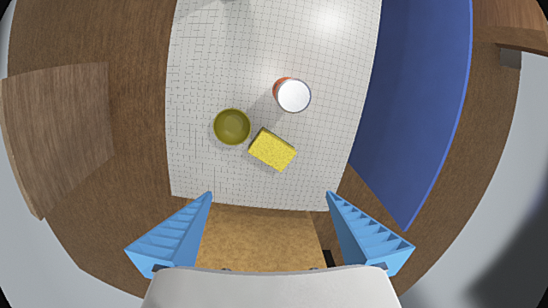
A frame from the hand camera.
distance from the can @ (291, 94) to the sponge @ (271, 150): 171 millimetres
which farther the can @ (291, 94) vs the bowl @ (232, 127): the bowl
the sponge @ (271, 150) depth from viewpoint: 463 millimetres
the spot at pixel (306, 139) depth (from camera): 495 millimetres
